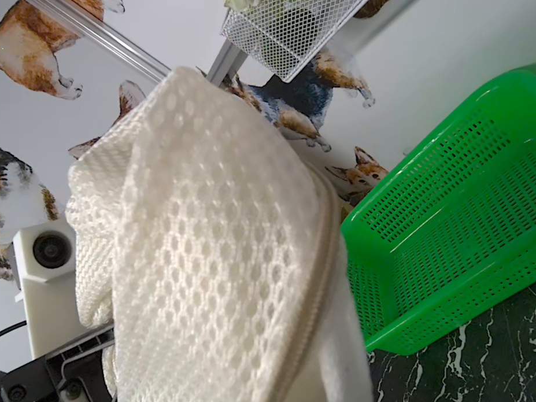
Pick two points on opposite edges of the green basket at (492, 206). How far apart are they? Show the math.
True size ~ 24.9 cm
Opposite edges: (423, 140), (514, 292)
Size in pixels = sqrt((514 - 423)**2 + (292 - 140)**2) = 177 px
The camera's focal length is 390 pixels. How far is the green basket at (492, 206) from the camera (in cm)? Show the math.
Distance = focal length * true size / size in pixels = 390 * 24.9 / 177 = 54.9 cm
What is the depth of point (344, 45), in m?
0.608
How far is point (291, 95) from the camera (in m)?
0.775
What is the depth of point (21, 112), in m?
0.774
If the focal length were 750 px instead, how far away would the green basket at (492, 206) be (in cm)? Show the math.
Distance = focal length * true size / size in pixels = 750 * 24.9 / 177 = 105.5 cm
